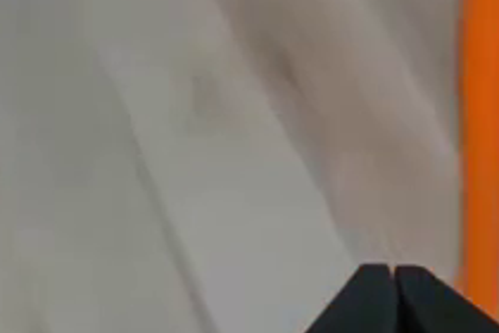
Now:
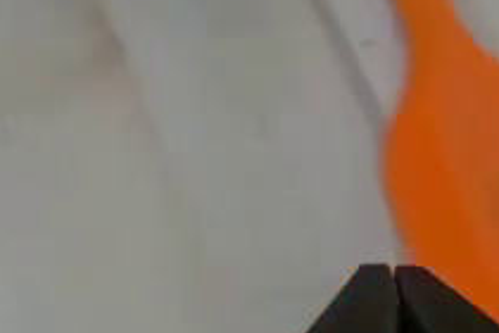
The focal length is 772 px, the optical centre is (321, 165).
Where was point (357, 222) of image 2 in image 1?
out of view
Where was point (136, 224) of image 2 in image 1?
out of view
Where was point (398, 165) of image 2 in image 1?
out of view
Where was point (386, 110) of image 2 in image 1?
out of view
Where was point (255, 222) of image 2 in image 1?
out of view
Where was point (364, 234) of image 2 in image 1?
out of view
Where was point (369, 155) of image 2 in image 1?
out of view
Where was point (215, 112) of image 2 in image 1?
out of view
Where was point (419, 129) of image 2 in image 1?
out of view
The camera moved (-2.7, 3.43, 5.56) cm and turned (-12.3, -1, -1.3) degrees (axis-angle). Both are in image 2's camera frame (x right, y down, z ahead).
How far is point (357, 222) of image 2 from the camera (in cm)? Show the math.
Match in image 1: out of view, so can't triangulate
Depth ≈ 15.0 cm
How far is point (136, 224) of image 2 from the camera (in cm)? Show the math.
Match in image 1: out of view, so can't triangulate
Depth ≈ 15.2 cm
